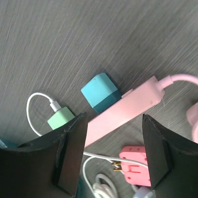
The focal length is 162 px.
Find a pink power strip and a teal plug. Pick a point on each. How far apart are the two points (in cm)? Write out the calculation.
Pink power strip: pixel (124, 109), depth: about 19.2 cm
Teal plug: pixel (101, 92), depth: about 21.7 cm
Offset in the image plane: about 3.7 cm
Depth offset = 21.7 - 19.2 = 2.5 cm
Distance = sqrt(offset in the image plane^2 + depth offset^2) = sqrt(3.7^2 + 2.5^2) = 4.5 cm
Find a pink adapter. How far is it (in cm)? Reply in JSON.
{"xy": [136, 177], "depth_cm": 25.9}
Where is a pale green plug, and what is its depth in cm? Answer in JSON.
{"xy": [61, 117], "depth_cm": 26.2}
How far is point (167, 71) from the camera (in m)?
0.20
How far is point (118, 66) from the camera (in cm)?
22.4
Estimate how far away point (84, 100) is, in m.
0.26
